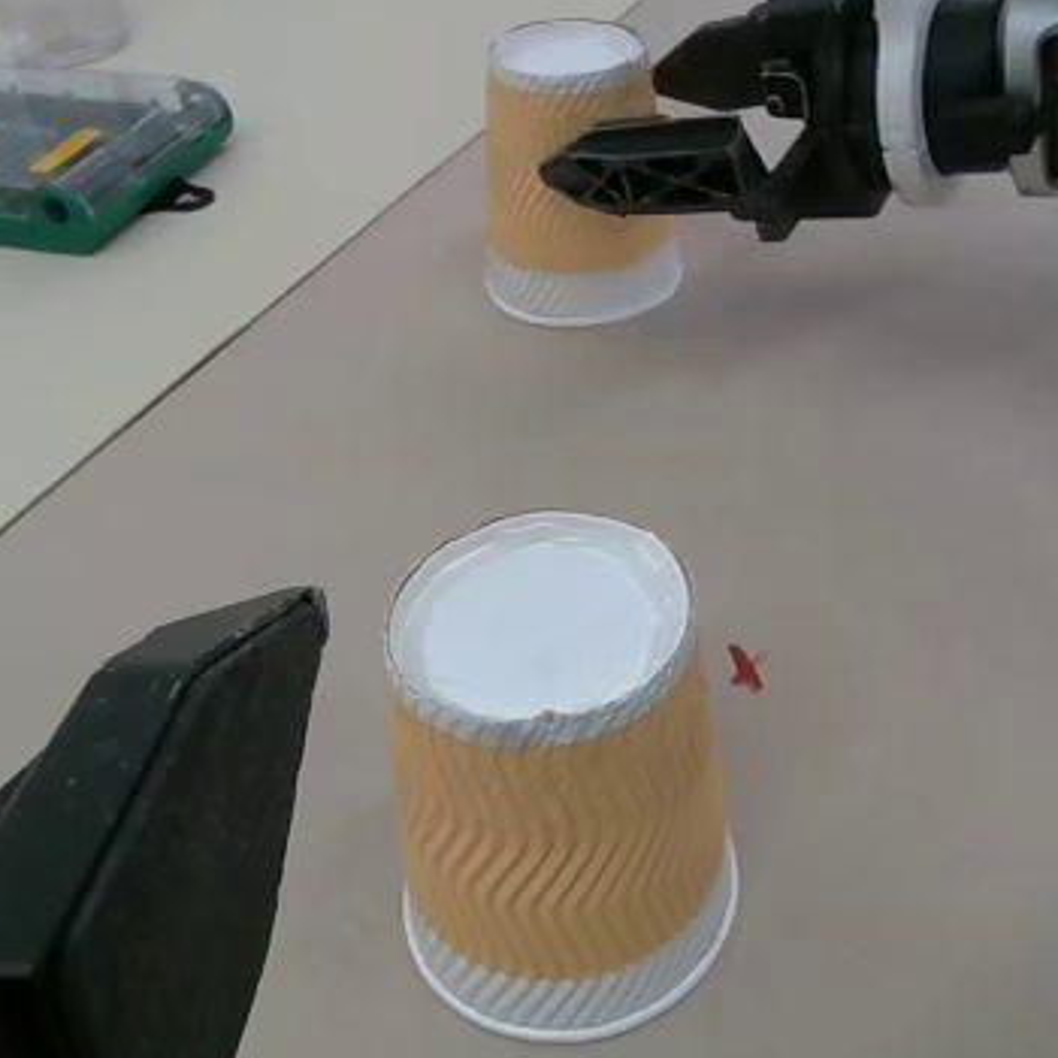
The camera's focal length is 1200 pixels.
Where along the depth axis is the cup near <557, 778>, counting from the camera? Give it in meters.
0.186 meters

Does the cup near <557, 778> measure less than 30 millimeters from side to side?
Nope

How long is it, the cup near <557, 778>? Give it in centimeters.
10.1 centimeters

